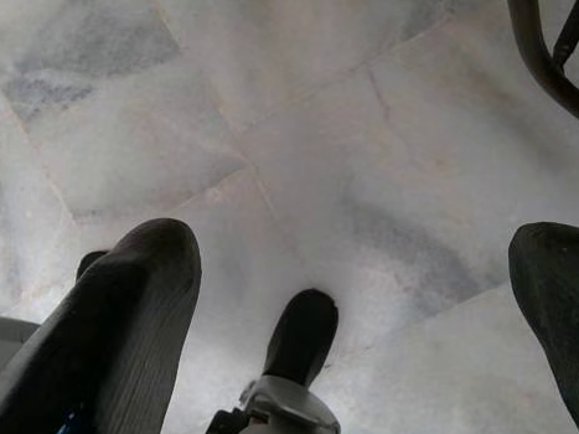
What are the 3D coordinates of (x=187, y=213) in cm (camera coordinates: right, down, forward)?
(-13.6, -0.4, 66.3)

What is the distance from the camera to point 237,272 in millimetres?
656

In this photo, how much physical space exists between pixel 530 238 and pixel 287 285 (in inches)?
22.26

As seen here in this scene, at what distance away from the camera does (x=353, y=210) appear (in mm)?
647

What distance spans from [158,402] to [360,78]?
623 millimetres

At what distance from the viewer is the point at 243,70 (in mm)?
665

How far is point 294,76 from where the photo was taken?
2.165 ft

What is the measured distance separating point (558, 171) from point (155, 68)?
542 mm

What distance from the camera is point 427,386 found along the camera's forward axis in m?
0.632

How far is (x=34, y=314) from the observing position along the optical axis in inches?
26.62

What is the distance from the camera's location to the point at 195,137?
2.187 ft

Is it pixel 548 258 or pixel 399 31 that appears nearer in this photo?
pixel 548 258

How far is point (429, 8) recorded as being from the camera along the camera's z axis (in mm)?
649

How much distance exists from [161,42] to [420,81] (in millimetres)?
354

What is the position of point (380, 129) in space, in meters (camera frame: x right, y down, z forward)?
(0.117, -0.114, 0.649)

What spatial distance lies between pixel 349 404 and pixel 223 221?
28.4 centimetres

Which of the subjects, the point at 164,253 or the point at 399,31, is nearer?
the point at 164,253

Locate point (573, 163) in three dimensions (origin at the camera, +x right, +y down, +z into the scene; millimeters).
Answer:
(353, -67, 624)

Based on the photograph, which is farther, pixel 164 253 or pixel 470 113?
pixel 470 113

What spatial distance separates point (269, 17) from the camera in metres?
0.666

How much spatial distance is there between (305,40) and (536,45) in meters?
0.309
